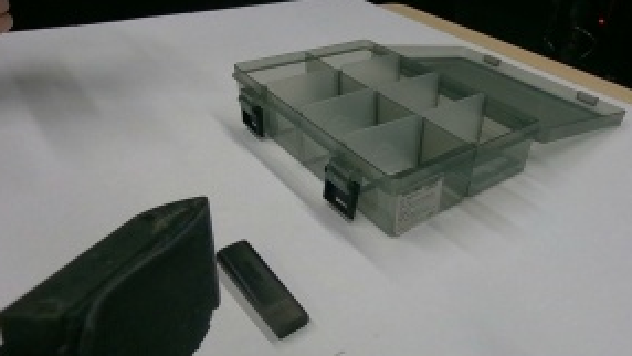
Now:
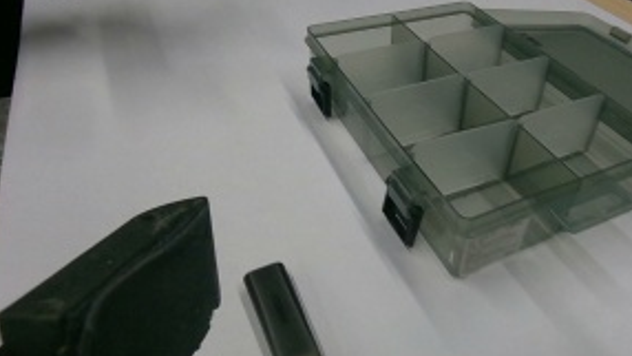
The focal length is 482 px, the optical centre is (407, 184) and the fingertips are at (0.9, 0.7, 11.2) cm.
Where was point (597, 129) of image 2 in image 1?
[484, 121]
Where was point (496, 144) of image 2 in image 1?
[408, 134]
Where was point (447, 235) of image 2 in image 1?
[380, 206]
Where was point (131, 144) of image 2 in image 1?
[78, 175]
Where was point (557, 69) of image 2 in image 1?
[447, 82]
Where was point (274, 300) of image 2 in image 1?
[246, 265]
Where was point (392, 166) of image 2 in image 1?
[327, 160]
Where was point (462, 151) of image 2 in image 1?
[382, 139]
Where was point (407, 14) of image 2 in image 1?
[318, 51]
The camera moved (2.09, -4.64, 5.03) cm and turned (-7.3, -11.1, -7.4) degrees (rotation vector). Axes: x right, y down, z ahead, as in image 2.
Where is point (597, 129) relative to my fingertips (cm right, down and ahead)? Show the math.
Same point in image 1: (484, 121)
Lens distortion: small
Corrected for the turn = (484, 121) rotated by (7.3, 11.1, 7.4) degrees = (600, 70)
Disparity in y = 70 - 129 = -59 px
Pixels from centre = 70 - 184 = -114 px
Depth = (focal length * move down - pixels from centre * move ahead) / disparity = (482 * (-4.64) - (-114) * 5.03) / (-59) = (-2236.48 - (-573.42)) / (-59) = -1663.06 / (-59) = 28.2 cm
Right of the camera = (x - centre x) * depth / focal length = (597 - 407) * 28.2 / 482 = 11.1 cm
Down from the camera = (y - centre y) * depth / focal length = (129 - 184) * 28.2 / 482 = -3.2 cm
Offset = (right, down, depth) - fingertips = (11.1, -3.2, 28.2) - (0.9, 0.7, 11.2) = (10.2, -3.9, 17.0) cm
Between the fingers? no
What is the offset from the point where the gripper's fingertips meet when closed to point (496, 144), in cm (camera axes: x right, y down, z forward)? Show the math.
Same point in image 1: (408, 134)
Lens distortion: small
Corrected for the turn = (408, 134) rotated by (7.3, 11.1, 7.4) degrees = (514, 76)
Disparity in y = 76 - 144 = -68 px
Pixels from centre = 76 - 184 = -108 px
Depth = (focal length * move down - pixels from centre * move ahead) / disparity = (482 * (-4.64) - (-108) * 5.03) / (-68) = (-2236.48 - (-543.24)) / (-68) = -1693.24 / (-68) = 24.9 cm
Right of the camera = (x - centre x) * depth / focal length = (496 - 407) * 24.9 / 482 = 4.6 cm
Down from the camera = (y - centre y) * depth / focal length = (144 - 184) * 24.9 / 482 = -2.1 cm
Offset = (right, down, depth) - fingertips = (4.6, -2.1, 24.9) - (0.9, 0.7, 11.2) = (3.7, -2.8, 13.7) cm
Between the fingers? no
